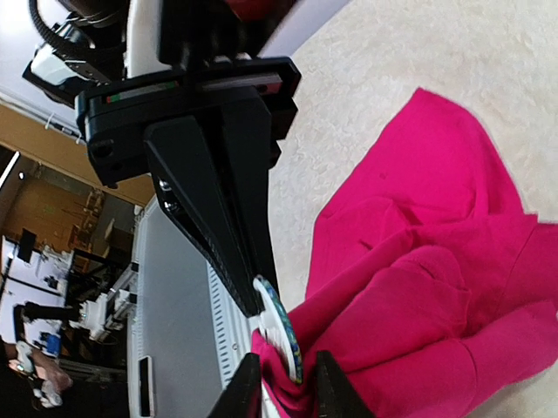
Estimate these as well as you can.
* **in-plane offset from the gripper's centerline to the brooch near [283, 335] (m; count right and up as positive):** (+0.000, +0.017)
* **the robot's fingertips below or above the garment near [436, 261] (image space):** below
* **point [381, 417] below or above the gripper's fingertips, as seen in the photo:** below
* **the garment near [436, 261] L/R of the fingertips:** right
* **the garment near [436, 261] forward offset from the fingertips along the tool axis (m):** 0.061
